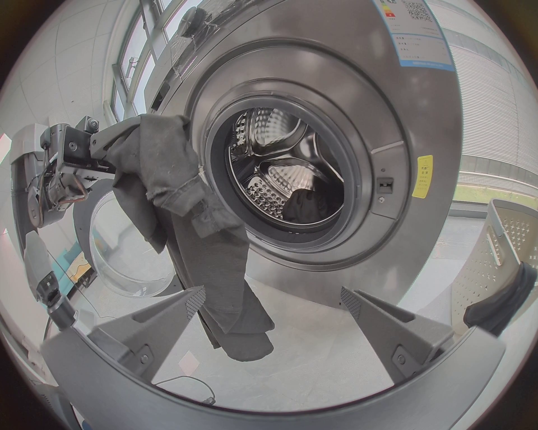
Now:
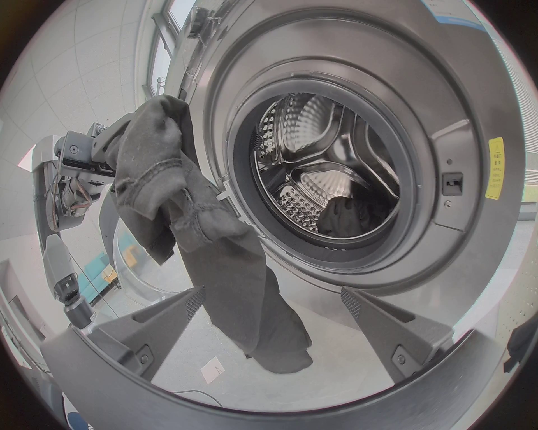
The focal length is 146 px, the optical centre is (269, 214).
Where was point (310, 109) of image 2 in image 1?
[279, 111]
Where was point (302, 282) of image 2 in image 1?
[270, 263]
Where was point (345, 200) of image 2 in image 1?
[307, 192]
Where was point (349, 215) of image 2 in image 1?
[309, 205]
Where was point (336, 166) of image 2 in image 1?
[300, 162]
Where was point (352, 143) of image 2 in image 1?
[316, 143]
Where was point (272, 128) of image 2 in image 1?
[245, 122]
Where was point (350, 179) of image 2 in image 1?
[313, 174]
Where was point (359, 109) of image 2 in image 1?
[317, 128]
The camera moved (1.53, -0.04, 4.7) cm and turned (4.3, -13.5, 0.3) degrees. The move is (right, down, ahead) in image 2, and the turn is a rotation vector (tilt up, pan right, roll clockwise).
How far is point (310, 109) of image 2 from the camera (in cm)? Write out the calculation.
In image 1: (279, 111)
Lens distortion: too large to triangulate
Estimated depth: about 37.8 cm
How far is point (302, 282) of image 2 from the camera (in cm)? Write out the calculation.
In image 1: (270, 263)
Lens distortion: small
Without the rotation = (270, 263) rotated by (-4.3, 13.5, -0.3) degrees = (306, 277)
Parallax in y = 277 - 282 = -5 px, too small to triangulate
Estimated depth: about 36.7 cm
